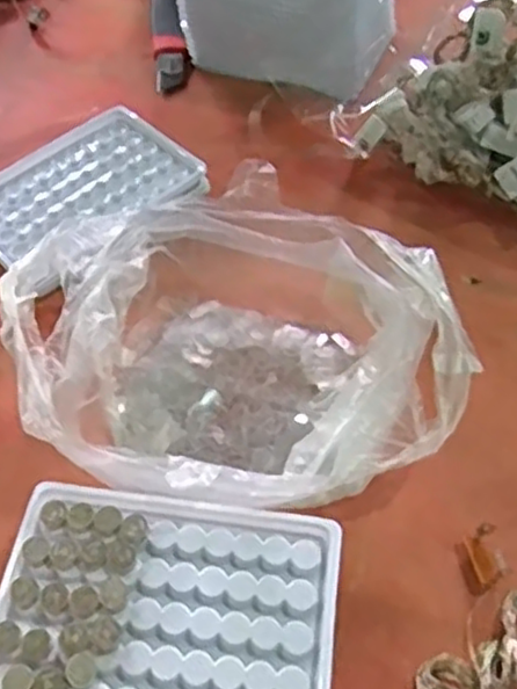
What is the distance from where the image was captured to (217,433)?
1.240ft

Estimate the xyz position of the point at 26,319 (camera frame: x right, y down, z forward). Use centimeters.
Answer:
(-11.0, -1.2, 36.2)

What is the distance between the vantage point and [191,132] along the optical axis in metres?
0.516

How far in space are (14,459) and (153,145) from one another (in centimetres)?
21.5

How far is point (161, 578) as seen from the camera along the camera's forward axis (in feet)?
1.022

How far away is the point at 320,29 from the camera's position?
1.612 ft

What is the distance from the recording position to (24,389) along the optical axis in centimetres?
33.8

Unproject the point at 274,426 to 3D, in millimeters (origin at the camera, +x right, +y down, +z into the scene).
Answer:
(7, 39, 380)

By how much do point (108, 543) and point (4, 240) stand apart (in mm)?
212

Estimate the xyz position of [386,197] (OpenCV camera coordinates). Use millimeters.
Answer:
(79, -91, 480)

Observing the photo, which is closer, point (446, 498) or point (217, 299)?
point (446, 498)

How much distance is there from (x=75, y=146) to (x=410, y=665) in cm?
35.4

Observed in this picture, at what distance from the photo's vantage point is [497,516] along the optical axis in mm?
359

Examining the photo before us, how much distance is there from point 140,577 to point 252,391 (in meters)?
0.114

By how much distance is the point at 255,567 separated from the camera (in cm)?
31.4

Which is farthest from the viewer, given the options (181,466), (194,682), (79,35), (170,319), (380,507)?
(79,35)

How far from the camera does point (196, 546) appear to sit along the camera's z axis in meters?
0.319

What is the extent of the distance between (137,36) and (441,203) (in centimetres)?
27.6

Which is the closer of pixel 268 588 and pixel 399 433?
pixel 268 588

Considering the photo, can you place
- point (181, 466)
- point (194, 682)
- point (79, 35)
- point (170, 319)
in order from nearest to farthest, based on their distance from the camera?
1. point (194, 682)
2. point (181, 466)
3. point (170, 319)
4. point (79, 35)

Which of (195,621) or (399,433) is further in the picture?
(399,433)

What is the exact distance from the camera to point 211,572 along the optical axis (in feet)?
1.028

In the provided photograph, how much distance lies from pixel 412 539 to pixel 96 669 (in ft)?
0.478
